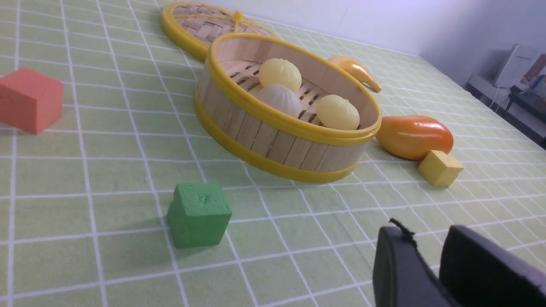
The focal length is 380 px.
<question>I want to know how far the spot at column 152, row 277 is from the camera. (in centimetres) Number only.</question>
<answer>25.6</answer>
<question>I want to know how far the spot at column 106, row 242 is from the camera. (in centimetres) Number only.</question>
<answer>26.3</answer>
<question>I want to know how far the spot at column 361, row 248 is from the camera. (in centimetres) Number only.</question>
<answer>35.7</answer>
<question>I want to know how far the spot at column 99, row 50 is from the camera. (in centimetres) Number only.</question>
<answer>45.4</answer>
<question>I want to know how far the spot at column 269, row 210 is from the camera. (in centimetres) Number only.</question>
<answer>35.1</answer>
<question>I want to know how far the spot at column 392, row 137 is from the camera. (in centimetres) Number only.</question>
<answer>50.8</answer>
